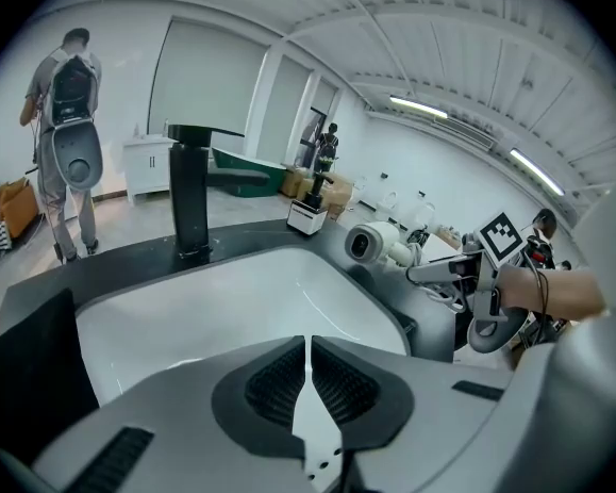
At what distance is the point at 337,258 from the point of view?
34.9cm

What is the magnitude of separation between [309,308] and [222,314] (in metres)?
0.123

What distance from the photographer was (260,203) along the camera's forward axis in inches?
93.22

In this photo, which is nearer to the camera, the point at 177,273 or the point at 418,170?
the point at 177,273

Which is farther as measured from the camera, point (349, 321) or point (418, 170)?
point (418, 170)

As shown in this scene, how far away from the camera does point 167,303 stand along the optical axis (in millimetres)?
161

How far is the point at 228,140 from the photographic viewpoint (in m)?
2.274

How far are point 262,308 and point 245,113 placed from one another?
10.081 ft

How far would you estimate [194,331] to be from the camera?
0.150 m

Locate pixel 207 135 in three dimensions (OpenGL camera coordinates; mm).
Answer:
(-119, 135, -155)

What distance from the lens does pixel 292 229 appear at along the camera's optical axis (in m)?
0.381

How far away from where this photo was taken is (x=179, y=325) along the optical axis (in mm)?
149

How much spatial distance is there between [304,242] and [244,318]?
0.700 ft

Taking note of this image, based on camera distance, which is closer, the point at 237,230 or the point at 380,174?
the point at 237,230

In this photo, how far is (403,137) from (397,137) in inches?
6.76

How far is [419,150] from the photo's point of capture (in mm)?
3246

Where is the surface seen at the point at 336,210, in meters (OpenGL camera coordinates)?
(0.484, 0.614, -2.673)
